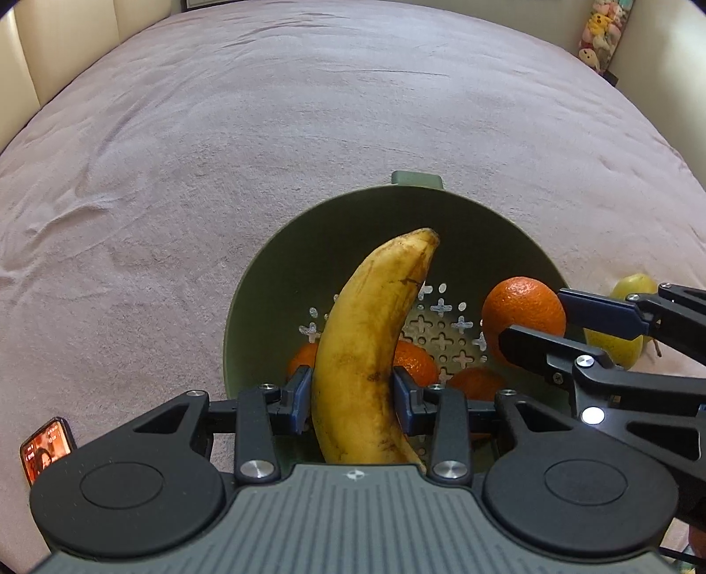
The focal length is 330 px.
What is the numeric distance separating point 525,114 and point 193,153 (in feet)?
1.72

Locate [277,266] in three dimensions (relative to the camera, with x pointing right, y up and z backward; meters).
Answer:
(-0.044, 0.016, -0.181)

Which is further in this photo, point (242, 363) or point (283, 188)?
point (283, 188)

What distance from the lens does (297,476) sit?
0.06m

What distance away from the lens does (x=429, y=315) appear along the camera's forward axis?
24.6 cm

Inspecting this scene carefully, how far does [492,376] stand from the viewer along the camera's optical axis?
18.6 cm

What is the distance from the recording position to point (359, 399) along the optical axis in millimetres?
132

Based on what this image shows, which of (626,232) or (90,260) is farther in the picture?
(626,232)

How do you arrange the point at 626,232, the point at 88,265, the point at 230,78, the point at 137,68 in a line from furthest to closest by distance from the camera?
the point at 137,68 → the point at 230,78 → the point at 626,232 → the point at 88,265

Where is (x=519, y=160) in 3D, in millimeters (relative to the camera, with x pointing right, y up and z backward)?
(215, 177, -367)

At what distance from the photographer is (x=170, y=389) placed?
7.80 inches

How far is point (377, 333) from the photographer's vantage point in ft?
0.45

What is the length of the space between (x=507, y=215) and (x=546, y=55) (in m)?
1.06

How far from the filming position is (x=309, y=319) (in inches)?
8.63

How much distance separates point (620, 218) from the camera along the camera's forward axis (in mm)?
335

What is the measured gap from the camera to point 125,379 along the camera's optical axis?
0.643 feet

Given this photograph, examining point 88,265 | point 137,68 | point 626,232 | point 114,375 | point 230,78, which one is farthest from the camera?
point 137,68

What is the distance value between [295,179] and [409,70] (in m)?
0.38

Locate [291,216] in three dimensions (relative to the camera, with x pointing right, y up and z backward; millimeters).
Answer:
(-56, 70, -282)

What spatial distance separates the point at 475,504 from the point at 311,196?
11.27 inches

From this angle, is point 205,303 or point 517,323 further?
point 205,303

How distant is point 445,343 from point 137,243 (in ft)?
0.93

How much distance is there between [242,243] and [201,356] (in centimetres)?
10.1
